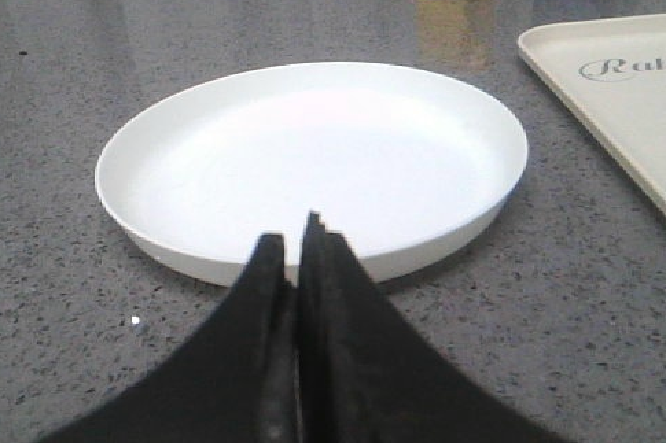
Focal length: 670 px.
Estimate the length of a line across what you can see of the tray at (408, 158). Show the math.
True size ≈ 16.9 cm
Edges: (96, 179), (523, 164)
Size in the image = √((523 − 96)² + (179 − 164)²) = 427 px
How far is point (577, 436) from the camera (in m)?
0.171
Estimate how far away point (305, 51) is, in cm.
47.0
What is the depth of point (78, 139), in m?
0.364
